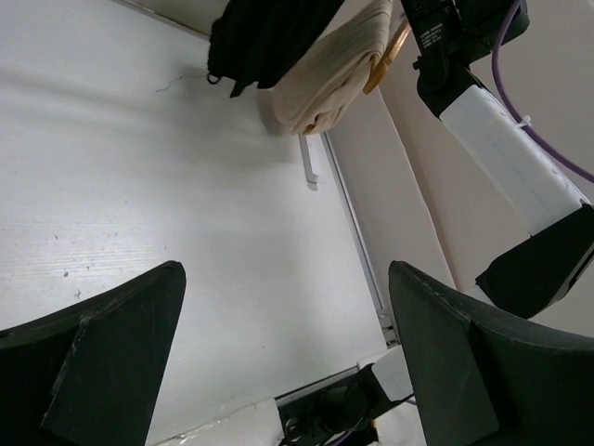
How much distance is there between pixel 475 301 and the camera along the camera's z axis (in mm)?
97

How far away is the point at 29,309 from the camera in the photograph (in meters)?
0.380

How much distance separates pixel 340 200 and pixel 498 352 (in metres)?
0.799

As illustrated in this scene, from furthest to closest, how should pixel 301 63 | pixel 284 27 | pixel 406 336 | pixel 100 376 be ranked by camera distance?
1. pixel 301 63
2. pixel 284 27
3. pixel 406 336
4. pixel 100 376

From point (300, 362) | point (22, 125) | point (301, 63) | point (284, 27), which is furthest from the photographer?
point (301, 63)

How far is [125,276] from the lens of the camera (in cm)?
46.1

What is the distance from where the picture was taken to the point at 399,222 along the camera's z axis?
84.6 centimetres

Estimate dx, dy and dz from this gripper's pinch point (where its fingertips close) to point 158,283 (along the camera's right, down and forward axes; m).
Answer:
(-0.041, 0.002, -0.029)

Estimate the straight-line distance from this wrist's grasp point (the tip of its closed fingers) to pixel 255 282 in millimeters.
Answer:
459

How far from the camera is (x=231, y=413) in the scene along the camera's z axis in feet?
1.591

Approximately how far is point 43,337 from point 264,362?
512mm

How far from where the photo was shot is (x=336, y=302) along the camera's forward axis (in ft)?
2.340

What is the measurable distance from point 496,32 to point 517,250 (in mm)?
235

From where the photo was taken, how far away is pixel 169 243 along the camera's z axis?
52.0 centimetres

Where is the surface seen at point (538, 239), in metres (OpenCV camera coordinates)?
(0.233, 0.011, 0.350)

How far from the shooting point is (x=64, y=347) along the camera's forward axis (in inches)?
2.87

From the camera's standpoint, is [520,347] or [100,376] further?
[100,376]

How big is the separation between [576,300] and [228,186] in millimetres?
658

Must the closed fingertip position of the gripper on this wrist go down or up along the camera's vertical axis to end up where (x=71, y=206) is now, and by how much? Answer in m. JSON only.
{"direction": "up", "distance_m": 0.043}

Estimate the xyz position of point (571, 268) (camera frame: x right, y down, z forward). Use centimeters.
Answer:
(25.2, 3.8, 33.3)

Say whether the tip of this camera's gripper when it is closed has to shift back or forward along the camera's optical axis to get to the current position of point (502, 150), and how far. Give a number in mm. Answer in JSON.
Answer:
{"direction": "forward", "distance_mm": 229}

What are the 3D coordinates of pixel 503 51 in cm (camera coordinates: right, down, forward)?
(42.7, -37.0, 75.2)

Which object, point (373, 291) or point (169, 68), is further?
point (373, 291)

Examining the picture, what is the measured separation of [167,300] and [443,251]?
30.68 inches

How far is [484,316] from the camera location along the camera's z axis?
86 mm

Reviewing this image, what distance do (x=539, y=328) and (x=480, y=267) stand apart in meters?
0.763

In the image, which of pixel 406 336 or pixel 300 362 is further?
pixel 300 362
